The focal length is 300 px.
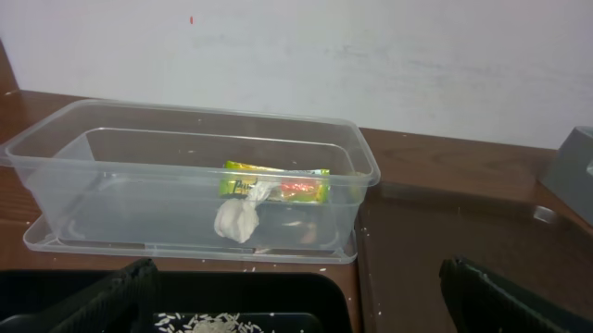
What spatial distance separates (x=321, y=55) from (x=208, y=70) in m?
0.212

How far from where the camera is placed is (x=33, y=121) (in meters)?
0.487

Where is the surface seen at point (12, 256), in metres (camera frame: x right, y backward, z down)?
(-0.263, -0.274, 0.082)

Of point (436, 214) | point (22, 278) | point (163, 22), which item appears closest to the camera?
point (22, 278)

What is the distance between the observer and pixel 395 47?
0.534 m

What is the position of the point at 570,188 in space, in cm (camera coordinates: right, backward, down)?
(41.3, -45.3, 3.2)

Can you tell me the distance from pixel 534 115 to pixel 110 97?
846mm

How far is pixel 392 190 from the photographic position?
420mm

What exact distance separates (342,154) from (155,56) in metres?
0.412

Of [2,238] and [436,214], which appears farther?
[436,214]

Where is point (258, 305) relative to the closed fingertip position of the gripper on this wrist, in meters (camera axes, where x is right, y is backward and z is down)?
(-0.032, -0.155, 0.082)

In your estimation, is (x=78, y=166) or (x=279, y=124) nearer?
(x=78, y=166)

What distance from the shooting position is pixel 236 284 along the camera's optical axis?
242mm

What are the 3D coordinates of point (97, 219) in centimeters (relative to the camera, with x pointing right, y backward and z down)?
(-18.8, -27.8, 4.9)

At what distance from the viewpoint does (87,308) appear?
0.064 m

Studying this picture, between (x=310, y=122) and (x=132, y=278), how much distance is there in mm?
300

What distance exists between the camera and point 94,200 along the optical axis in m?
0.264

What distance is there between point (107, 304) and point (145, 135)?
34.2 centimetres

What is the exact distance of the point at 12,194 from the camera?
0.339 m

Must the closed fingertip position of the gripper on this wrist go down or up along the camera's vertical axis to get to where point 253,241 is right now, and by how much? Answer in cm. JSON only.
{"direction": "down", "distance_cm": 4.2}

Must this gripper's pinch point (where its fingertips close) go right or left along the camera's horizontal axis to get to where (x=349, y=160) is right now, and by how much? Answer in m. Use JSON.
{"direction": "right", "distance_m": 0.058}

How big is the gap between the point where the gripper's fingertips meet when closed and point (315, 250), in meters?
0.227

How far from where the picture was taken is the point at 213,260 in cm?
29.3

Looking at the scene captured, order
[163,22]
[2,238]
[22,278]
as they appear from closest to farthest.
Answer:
[22,278]
[2,238]
[163,22]

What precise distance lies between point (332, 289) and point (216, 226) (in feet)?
0.403

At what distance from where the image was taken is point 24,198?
33.7 centimetres

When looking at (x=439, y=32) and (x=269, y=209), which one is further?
(x=439, y=32)
